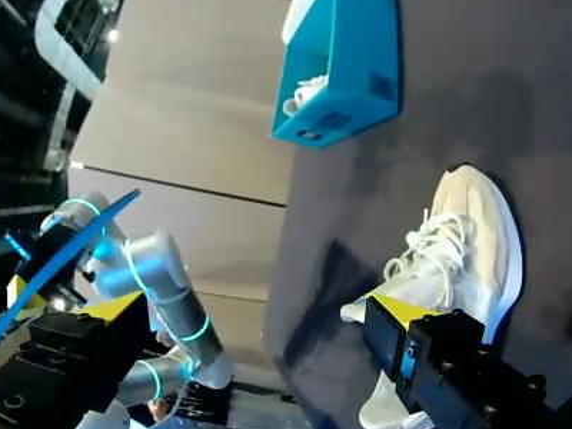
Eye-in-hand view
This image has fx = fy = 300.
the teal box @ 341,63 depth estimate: 43.9 centimetres.
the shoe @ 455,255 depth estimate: 23.7 centimetres.
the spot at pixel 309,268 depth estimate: 75.0 centimetres.
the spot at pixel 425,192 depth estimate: 39.5 centimetres.
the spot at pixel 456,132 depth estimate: 34.2 centimetres.
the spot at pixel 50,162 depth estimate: 480.9 centimetres.
